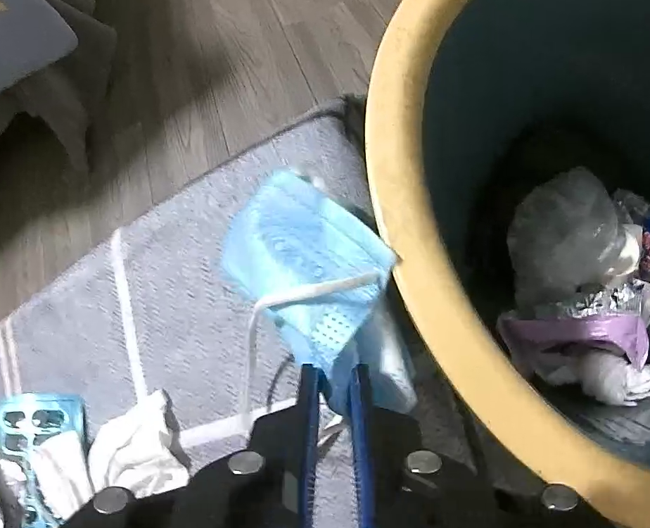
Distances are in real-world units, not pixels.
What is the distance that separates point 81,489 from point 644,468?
224 mm

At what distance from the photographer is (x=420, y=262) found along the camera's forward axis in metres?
0.12

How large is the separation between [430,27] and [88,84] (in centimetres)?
62.7

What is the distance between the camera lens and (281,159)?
0.18 m

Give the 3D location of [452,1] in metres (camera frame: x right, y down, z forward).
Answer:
(0.049, -0.102, 0.141)

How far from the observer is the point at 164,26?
2.029ft

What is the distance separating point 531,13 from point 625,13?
65mm

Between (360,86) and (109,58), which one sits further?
(109,58)

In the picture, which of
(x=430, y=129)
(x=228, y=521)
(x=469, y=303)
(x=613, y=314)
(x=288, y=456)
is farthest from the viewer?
(x=613, y=314)

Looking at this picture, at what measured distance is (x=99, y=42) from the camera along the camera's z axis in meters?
0.55

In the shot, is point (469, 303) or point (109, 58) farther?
point (109, 58)

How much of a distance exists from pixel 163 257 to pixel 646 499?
206mm

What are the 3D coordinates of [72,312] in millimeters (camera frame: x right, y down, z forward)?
(-138, 26, 207)

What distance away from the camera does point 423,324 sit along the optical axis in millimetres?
112

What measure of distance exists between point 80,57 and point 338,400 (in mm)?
665

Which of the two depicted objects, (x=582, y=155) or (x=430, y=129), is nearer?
(x=430, y=129)

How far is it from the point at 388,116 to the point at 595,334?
219 millimetres

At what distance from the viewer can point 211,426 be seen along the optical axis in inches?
6.45

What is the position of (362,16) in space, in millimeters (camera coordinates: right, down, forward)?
(46, -313, 483)

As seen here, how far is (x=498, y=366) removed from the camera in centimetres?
10.3

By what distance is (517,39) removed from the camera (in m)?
0.18

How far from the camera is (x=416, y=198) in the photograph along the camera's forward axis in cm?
12.3

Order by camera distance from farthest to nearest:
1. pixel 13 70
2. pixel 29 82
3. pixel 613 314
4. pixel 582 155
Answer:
pixel 29 82
pixel 13 70
pixel 582 155
pixel 613 314
